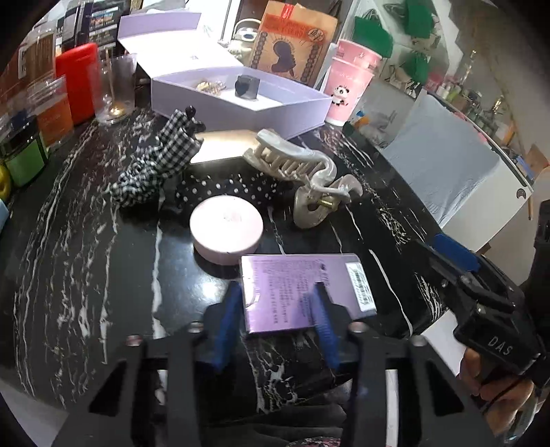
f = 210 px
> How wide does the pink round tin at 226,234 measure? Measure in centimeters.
5 centimeters
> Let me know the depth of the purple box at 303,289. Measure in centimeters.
13 centimeters
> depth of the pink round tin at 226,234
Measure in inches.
5 inches
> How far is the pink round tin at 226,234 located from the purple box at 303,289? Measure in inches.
2 inches
